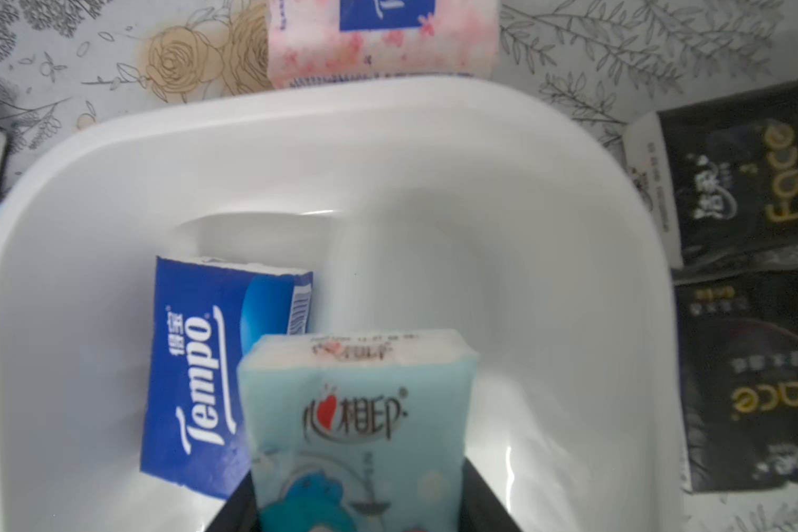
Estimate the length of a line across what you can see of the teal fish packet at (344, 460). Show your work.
Real size ≈ 4.5 cm
Opposite edges: (251, 460), (463, 460)
Apparent size = 463 − 251 = 212 px
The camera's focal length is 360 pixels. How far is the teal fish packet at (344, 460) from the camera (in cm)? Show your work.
Distance = focal length × real size ÷ apparent size = 360 × 4.5 ÷ 212 = 7.6 cm
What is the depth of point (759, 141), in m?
0.10
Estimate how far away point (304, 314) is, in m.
0.13
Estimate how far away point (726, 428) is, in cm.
10.7
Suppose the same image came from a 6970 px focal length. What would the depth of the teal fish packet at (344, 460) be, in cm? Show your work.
Distance = focal length × real size ÷ apparent size = 6970 × 4.5 ÷ 212 = 147.9 cm
